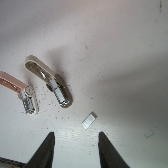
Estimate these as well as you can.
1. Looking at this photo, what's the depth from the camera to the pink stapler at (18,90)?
21.5 cm
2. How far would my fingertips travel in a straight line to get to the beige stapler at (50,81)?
12.1 cm
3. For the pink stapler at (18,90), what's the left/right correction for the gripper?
13.1 cm left
